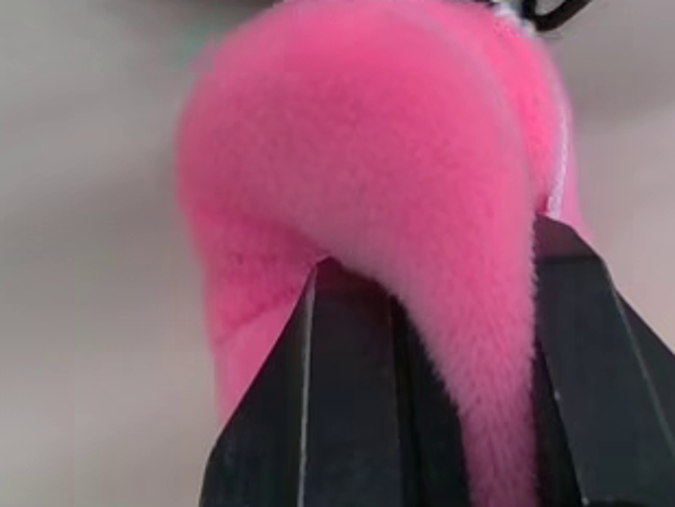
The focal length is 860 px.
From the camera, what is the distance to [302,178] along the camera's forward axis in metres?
0.076

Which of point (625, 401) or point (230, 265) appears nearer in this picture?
point (625, 401)

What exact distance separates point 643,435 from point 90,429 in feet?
0.270

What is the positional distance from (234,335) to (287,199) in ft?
0.104

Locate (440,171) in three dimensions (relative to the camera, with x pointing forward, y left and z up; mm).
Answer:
(67, -8, 6)

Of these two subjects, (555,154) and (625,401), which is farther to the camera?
(555,154)

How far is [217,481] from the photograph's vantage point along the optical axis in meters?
0.063

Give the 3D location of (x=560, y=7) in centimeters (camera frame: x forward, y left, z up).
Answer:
(12.7, -3.4, 3.7)

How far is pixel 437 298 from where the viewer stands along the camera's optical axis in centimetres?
6.6

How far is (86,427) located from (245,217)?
0.158 feet

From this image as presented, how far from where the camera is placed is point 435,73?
0.072 m

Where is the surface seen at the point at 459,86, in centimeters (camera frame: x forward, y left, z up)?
(7.2, -1.0, 1.4)

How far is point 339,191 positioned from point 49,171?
0.221 ft

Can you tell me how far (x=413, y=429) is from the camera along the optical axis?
0.064m

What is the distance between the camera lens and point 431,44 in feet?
0.241

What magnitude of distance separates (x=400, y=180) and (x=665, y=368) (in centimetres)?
2.5

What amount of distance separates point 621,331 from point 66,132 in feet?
0.286

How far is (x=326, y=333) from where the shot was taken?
0.068m

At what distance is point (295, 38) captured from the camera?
79 mm

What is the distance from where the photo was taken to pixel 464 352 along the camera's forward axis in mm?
64
